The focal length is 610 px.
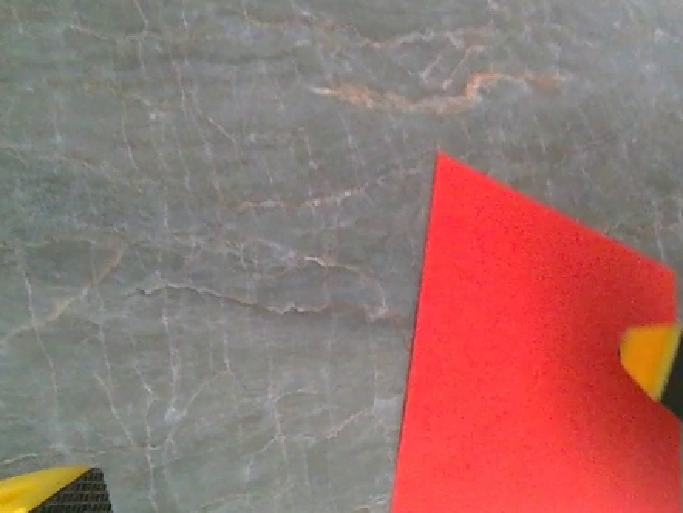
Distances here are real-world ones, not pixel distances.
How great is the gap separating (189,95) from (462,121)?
141 millimetres

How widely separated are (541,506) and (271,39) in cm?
24.3

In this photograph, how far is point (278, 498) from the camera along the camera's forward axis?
0.217m

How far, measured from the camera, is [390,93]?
294 millimetres

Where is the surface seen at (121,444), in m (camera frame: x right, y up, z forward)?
(-0.070, -0.060, 0.198)

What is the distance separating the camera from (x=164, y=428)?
0.674ft

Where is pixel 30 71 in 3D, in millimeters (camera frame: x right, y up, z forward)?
(-106, 63, 217)

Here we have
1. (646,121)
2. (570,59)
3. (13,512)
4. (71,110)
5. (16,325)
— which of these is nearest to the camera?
(13,512)

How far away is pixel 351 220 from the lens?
10.36 inches

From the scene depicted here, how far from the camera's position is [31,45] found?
22.0cm

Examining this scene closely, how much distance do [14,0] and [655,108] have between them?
15.15 inches

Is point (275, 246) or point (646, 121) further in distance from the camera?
point (646, 121)

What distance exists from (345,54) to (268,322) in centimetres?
13.4

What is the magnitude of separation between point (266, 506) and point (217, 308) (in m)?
0.072

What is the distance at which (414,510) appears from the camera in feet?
0.788

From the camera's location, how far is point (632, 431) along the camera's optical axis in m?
0.313

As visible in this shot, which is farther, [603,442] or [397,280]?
[603,442]

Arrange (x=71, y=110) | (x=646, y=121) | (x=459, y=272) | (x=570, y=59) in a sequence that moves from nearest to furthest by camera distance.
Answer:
(x=71, y=110)
(x=459, y=272)
(x=570, y=59)
(x=646, y=121)

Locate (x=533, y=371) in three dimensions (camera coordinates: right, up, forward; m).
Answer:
(0.094, -0.056, 0.290)

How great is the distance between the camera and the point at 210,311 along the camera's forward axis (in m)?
0.224

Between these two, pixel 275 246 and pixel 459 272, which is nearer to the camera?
pixel 275 246

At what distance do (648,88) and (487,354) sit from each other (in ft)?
0.849

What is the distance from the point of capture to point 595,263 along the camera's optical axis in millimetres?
335
